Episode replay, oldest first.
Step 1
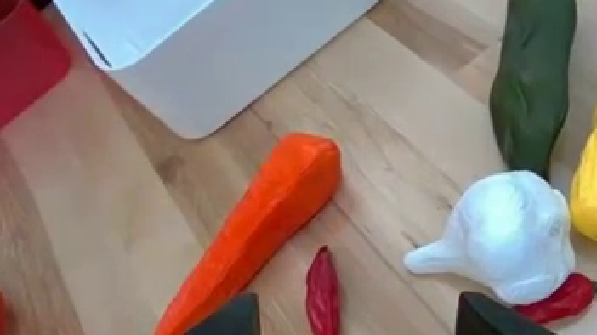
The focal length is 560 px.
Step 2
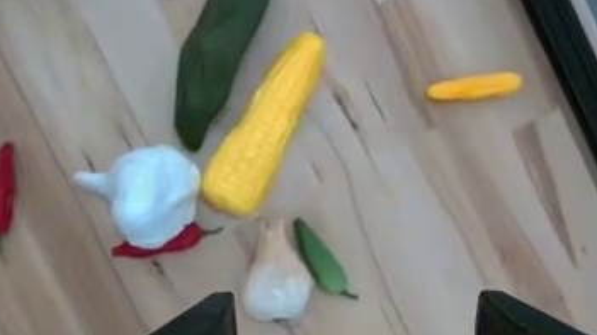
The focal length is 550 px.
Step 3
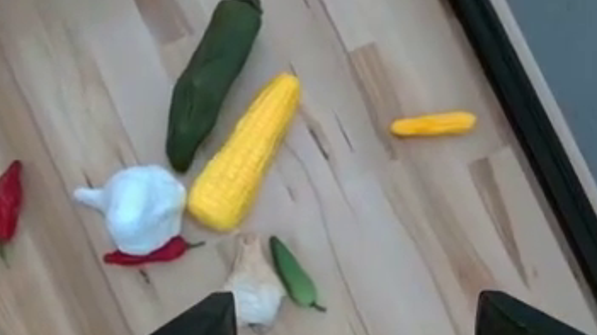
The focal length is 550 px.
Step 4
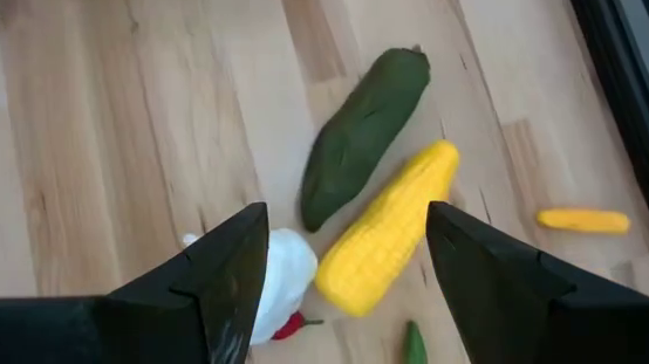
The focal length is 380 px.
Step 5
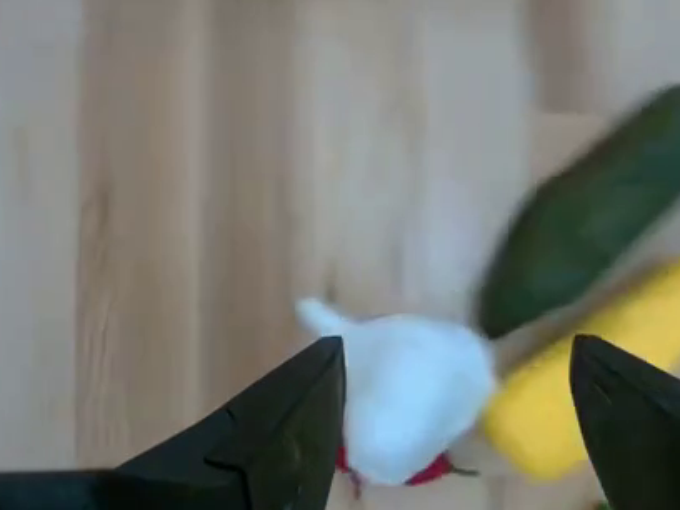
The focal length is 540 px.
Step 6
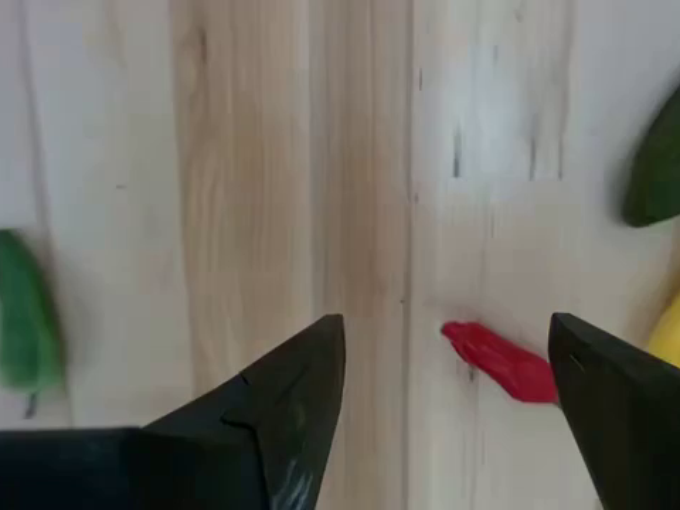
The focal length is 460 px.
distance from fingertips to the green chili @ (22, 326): 0.142 m.
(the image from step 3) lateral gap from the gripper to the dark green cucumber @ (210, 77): 0.077 m left.
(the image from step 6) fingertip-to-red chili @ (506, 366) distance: 0.057 m.
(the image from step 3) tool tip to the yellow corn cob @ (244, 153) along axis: 0.265 m.
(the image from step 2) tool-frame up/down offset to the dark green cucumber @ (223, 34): 0.047 m up.
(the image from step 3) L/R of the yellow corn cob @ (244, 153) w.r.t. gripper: Left.
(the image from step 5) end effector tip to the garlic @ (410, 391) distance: 0.057 m.
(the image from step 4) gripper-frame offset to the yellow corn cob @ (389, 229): 0.031 m right, 0.056 m down, 0.087 m forward.
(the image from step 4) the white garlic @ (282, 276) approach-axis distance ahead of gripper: 0.055 m.
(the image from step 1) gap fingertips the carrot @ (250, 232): 0.188 m.
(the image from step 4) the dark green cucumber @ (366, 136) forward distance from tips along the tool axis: 0.116 m.
